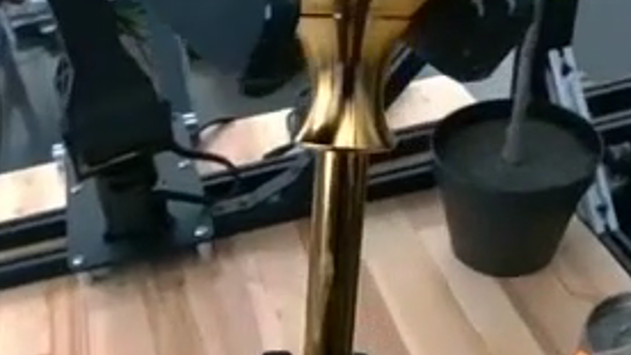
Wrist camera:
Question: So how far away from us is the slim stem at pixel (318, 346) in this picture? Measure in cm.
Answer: 9.3 cm

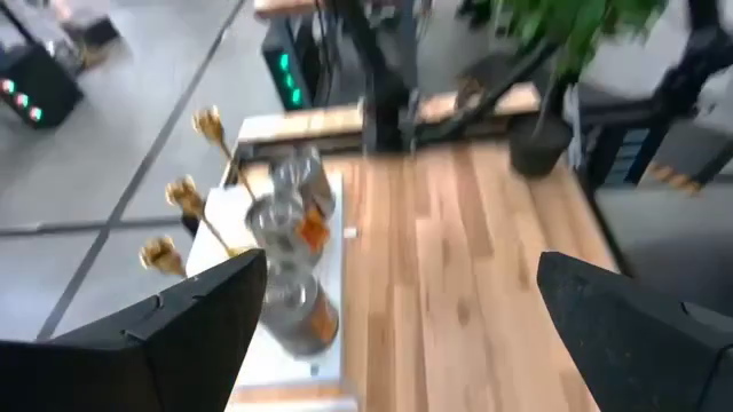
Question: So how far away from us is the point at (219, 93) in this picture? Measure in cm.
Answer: 296.1 cm

